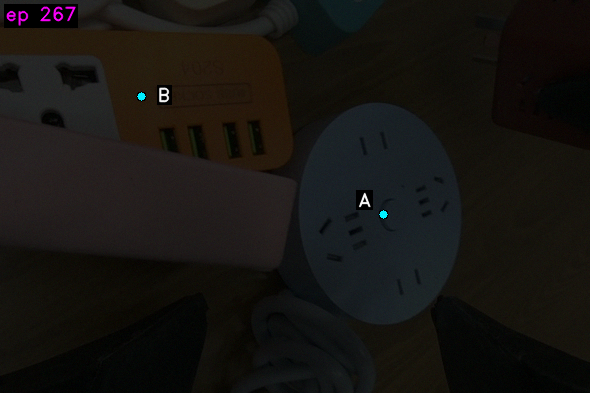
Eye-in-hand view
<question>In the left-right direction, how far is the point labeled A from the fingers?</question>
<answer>right: 2.6 cm</answer>
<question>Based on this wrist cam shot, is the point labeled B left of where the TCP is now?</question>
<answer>yes</answer>
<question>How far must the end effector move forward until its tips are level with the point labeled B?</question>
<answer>4.3 cm</answer>
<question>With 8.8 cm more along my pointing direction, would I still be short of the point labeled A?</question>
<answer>no</answer>
